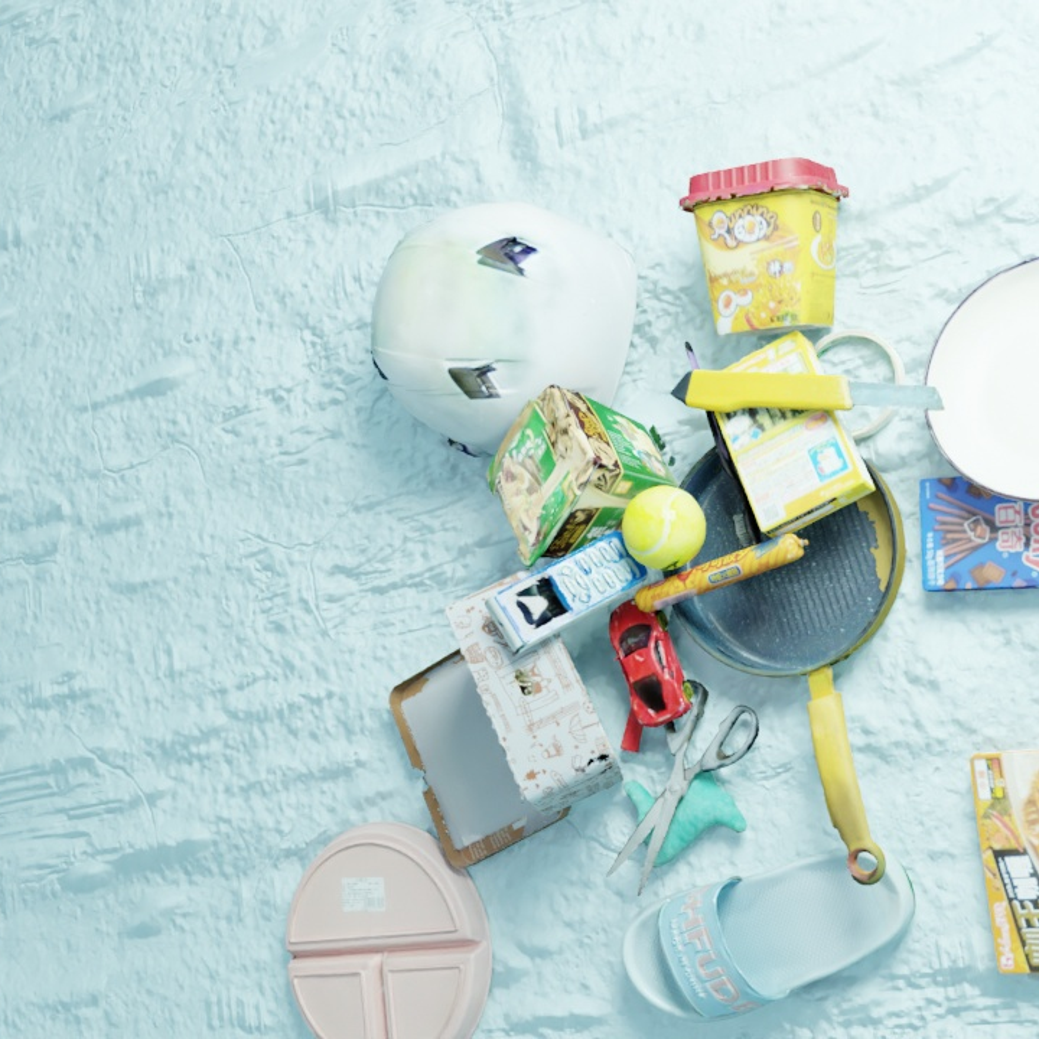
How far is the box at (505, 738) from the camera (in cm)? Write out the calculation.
Opposite edges: (450, 606), (552, 823)
Physical size ≈ 20.3 cm
Size in pixels = √((552 - 450)² + (823 - 606)²) = 240 px
Focal length ≈ 1320 px
Depth = focal length × physical size / size in pixels = 1320 × 20.3 / 240 = 111.7 cm
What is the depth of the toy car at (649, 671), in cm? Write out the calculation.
Opposite edges: (631, 600), (667, 723)
Physical size ≈ 10.4 cm
Size in pixels = √((667 - 631)² + (723 - 600)²) = 128 px
Depth = focal length × physical size / size in pixels = 1320 × 10.4 / 128 = 107.2 cm
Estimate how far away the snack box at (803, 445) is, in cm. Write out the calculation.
Opposite edges: (748, 354), (819, 519)
Physical size ≈ 13.6 cm
Size in pixels = √((819 - 748)² + (519 - 354)²) = 180 px
Depth = focal length × physical size / size in pixels = 1320 × 13.6 / 180 = 99.7 cm
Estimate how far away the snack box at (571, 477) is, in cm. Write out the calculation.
Opposite edges: (506, 517), (661, 437)
Physical size ≈ 14.1 cm
Size in pixels = √((661 - 506)² + (517 - 437)²) = 174 px
Depth = focal length × physical size / size in pixels = 1320 × 14.1 / 174 = 107.0 cm
